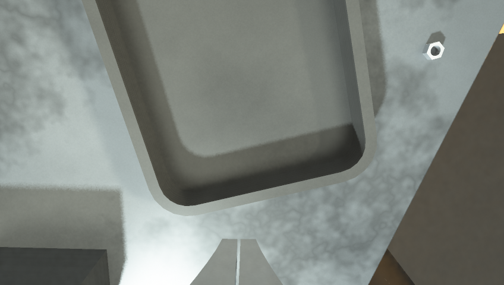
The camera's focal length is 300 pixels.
For a straight-on approach to the nut, shift the end effector 5in right and 3in up.
Taken left-right from the claw, the spot at (73, 260) is located 5in left.
The lateral correction needed for the spot at (227, 162) is to the left.
The up/down offset of the spot at (73, 260) from the tool axis, in the gripper frame, is 3in down.
Pointing the TCP at the tray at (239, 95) means moving it in the image up.
Seen from the camera, the tray lies at a depth of 7in.
From the fingertips, the distance to the spot at (333, 61) comes to 5in.
Moving straight along its axis, the tool tip reaches the level of the spot at (73, 260) after 4in.
